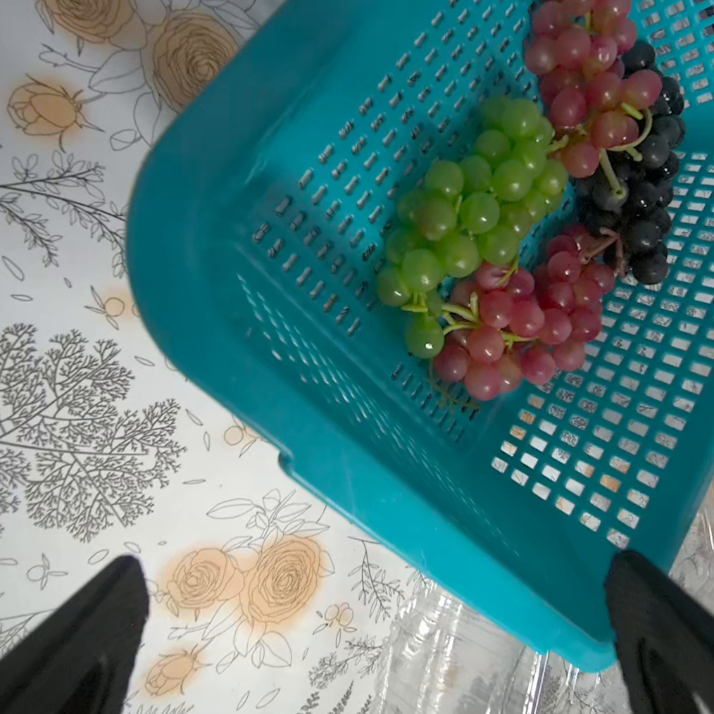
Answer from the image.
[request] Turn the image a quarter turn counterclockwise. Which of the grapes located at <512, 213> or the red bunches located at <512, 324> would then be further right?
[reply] The red bunches.
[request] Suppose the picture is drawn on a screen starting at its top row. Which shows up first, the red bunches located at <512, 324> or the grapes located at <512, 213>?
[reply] The grapes.
